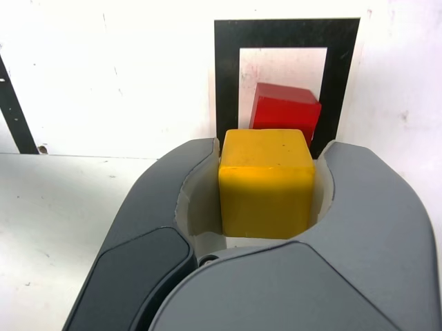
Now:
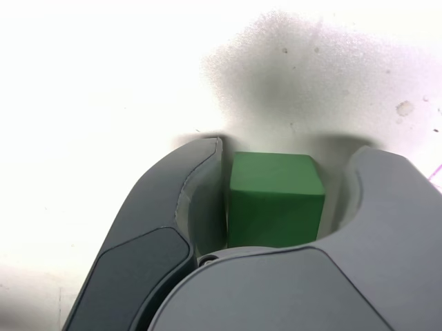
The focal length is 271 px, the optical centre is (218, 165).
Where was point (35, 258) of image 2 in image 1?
out of view
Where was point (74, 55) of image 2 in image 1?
out of view
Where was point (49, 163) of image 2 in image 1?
out of view
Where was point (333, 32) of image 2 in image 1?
out of view
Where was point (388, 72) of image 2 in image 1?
out of view
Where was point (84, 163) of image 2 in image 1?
out of view
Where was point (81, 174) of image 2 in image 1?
out of view
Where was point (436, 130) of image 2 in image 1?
out of view
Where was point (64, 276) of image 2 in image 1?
out of view
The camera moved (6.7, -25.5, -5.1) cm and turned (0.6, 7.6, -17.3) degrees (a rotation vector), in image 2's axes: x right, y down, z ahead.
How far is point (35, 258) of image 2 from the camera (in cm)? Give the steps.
In image 1: out of view, so can't triangulate
Estimated depth: about 20.6 cm
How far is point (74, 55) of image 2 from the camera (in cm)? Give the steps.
In image 1: out of view, so can't triangulate
Estimated depth: about 13.3 cm
